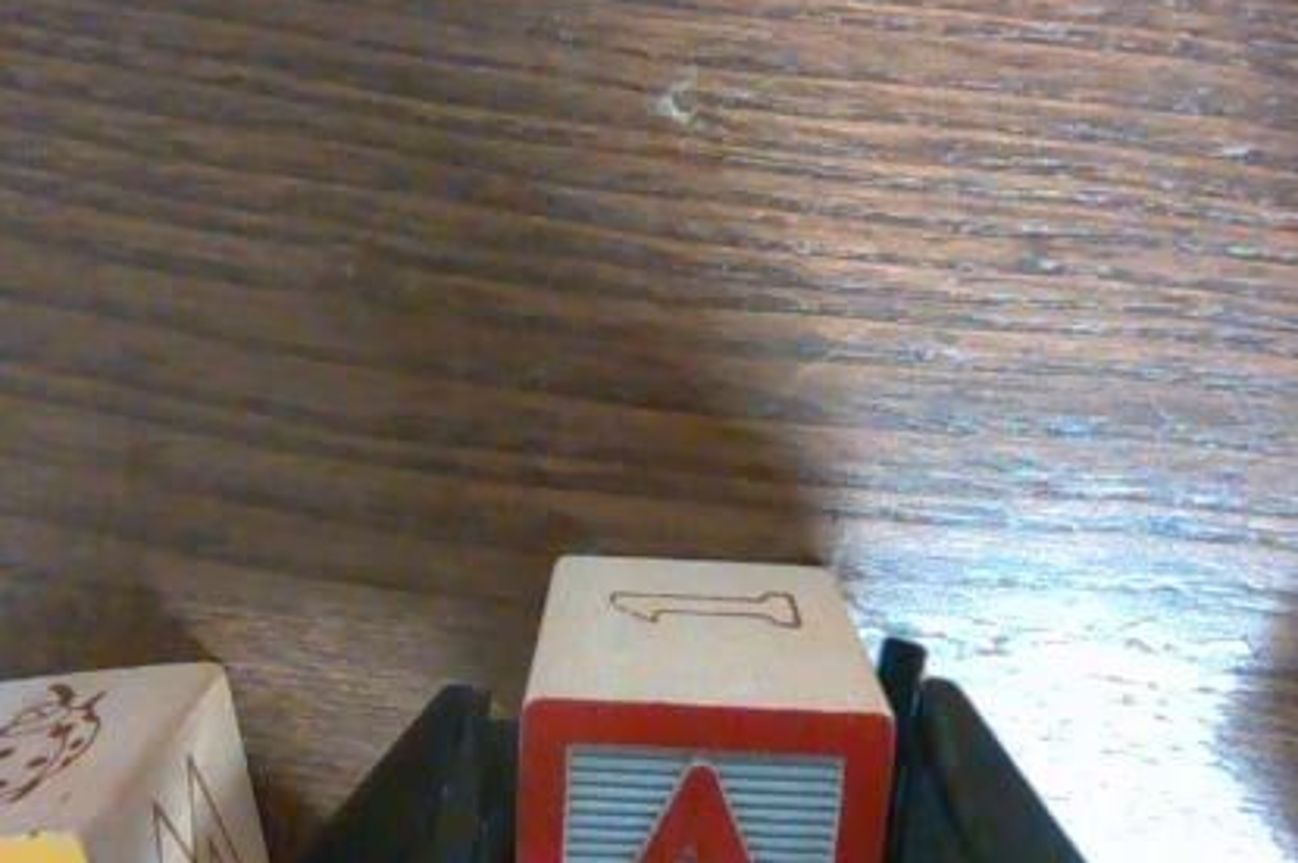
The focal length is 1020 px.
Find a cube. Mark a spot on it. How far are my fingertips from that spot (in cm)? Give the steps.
Where the fingertips would meet: pixel (636, 747), depth ≈ 9.5 cm
Cube: pixel (705, 711), depth ≈ 7.9 cm
Forward = object depth − fingertip depth = 7.9 − 9.5 = -1.6 cm
Right of the fingertips ≈ 0.5 cm
Down from the fingertips ≈ -0.9 cm
Distance = √(forward² + right² + down²) = √((-1.6)² + 0.5² + (-0.9)²) = 1.9 cm
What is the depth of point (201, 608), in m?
0.11
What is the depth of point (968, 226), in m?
0.10
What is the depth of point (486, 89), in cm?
10.1
